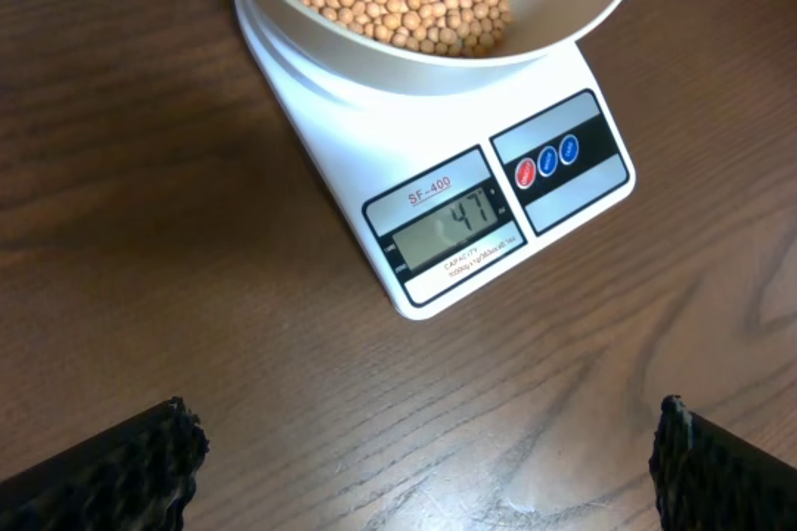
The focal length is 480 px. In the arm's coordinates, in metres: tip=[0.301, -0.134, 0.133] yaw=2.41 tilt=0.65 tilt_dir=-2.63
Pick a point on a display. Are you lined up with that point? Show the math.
Display: at (465, 216)
Spot straight below the gripper: (360, 378)
Gap right in the picture ~ 0.046 m
Gap up in the picture ~ 0.078 m
Picture right, in the arm's axes = (cos(yaw), sin(yaw)) = (cos(2.41), sin(2.41)) = (-0.744, 0.668)
Picture up, in the arm's axes = (-sin(yaw), cos(yaw)) = (-0.668, -0.744)
Move = gap right * picture right + gap up * picture up = 0.046 * (-0.744, 0.668) + 0.078 * (-0.668, -0.744) = (-0.086, -0.027) m
New position = tip + move = (0.301, -0.134) + (-0.086, -0.027) = (0.215, -0.161) m
Distance to move = sqrt((-0.086)**2 + (-0.027)**2) = 0.090 m
Lined up (within 0.02 m)? 0.090 >= 0.02, so no
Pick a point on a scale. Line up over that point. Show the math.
Scale: at (468, 174)
Spot straight below the gripper: (360, 378)
Gap right in the picture ~ 0.046 m
Gap up in the picture ~ 0.098 m
Picture right, in the arm's axes = (cos(yaw), sin(yaw)) = (cos(2.41), sin(2.41)) = (-0.744, 0.668)
Picture up, in the arm's axes = (-sin(yaw), cos(yaw)) = (-0.668, -0.744)
Move = gap right * picture right + gap up * picture up = 0.046 * (-0.744, 0.668) + 0.098 * (-0.668, -0.744) = (-0.100, -0.042) m
New position = tip + move = (0.301, -0.134) + (-0.100, -0.042) = (0.201, -0.176) m
Distance to move = sqrt((-0.100)**2 + (-0.042)**2) = 0.108 m
Lined up to begin with (within 0.02 m)? 0.108 >= 0.02, so no
